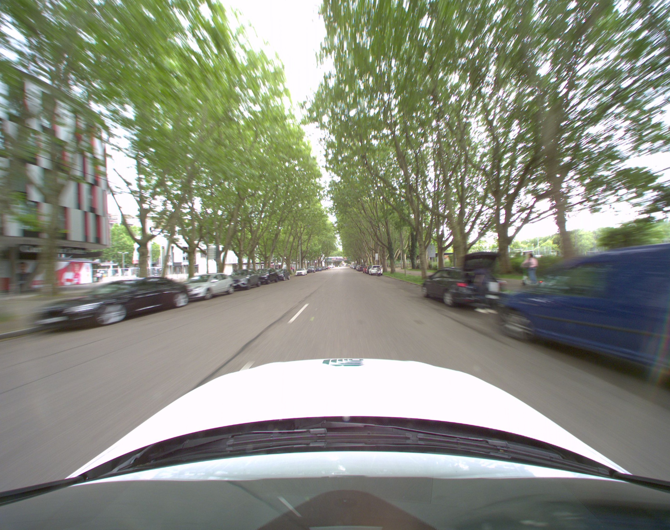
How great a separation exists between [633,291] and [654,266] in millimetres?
356

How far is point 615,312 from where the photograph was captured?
3465 millimetres

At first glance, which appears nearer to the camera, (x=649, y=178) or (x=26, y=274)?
(x=649, y=178)

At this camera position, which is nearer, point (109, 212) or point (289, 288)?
point (289, 288)

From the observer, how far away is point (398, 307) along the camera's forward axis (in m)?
8.75

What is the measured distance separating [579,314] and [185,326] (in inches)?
334

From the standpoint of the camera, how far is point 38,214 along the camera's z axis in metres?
21.6

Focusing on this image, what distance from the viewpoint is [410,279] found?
2322 cm

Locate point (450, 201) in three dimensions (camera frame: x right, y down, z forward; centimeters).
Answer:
(681, -376, 1538)

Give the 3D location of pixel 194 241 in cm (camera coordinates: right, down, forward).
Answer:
(-1771, -271, 3052)

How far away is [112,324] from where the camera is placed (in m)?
7.83

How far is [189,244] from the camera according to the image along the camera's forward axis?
98.9ft

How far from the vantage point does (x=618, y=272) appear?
351 cm

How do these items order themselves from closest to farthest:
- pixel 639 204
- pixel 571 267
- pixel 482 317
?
1. pixel 571 267
2. pixel 482 317
3. pixel 639 204

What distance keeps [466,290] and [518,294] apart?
3256 millimetres

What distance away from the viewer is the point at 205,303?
11.9 meters

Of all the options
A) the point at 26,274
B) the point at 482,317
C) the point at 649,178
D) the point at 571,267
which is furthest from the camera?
the point at 26,274

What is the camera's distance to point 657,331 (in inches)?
120

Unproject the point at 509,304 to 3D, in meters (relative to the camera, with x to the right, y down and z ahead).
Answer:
(3.58, 0.85, 5.29)

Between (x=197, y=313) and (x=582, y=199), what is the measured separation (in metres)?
29.5

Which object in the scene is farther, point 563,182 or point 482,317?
point 563,182

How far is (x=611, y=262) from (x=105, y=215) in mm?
39352

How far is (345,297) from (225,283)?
323 inches
